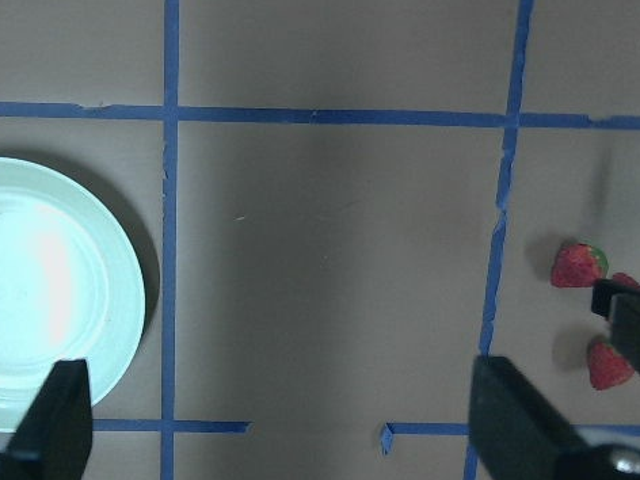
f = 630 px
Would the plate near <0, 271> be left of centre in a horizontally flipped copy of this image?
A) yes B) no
B

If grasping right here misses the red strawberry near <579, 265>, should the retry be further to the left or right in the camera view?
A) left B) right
B

